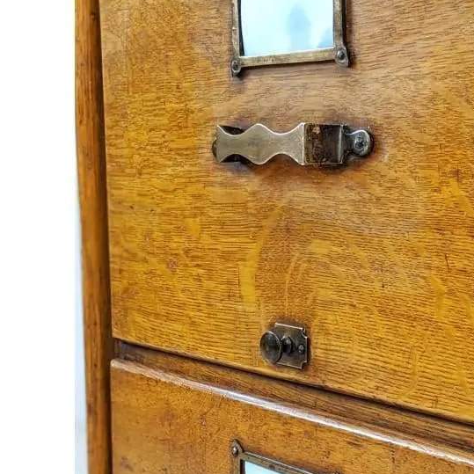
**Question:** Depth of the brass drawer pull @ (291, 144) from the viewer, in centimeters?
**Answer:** 89.3

